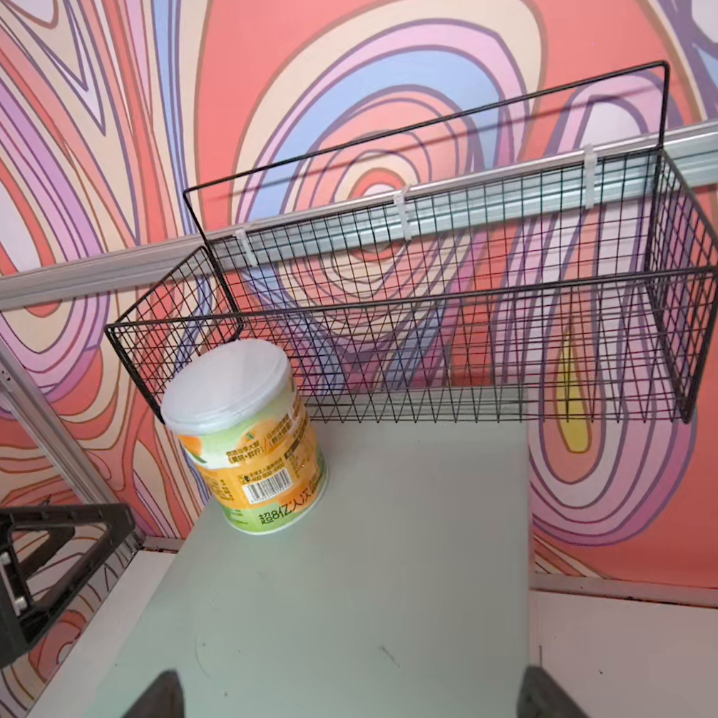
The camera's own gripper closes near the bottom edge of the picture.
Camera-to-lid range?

10.6 in.

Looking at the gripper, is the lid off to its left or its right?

Left.

